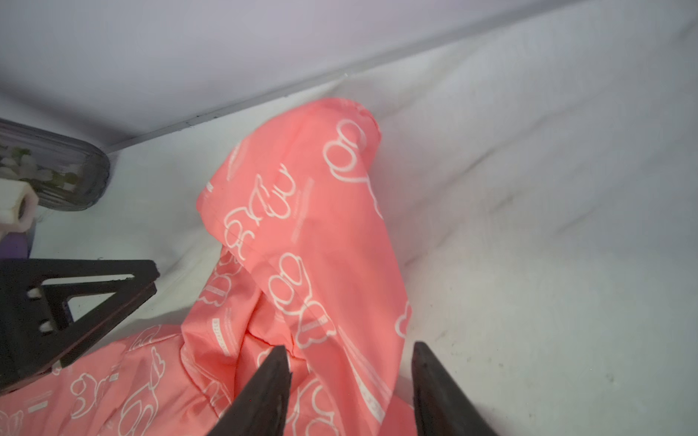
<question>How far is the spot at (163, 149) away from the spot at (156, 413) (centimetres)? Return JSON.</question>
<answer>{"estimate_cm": 30.3}</answer>
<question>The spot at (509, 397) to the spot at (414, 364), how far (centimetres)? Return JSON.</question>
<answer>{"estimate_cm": 11.7}</answer>
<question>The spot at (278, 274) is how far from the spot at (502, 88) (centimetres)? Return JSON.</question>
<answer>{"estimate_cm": 22.5}</answer>
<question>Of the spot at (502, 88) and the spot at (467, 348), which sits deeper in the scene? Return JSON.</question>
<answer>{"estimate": "spot at (502, 88)"}</answer>
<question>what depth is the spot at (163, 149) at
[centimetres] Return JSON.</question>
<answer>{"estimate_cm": 35.4}</answer>
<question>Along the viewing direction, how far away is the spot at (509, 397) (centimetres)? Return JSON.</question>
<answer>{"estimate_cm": 15.9}</answer>
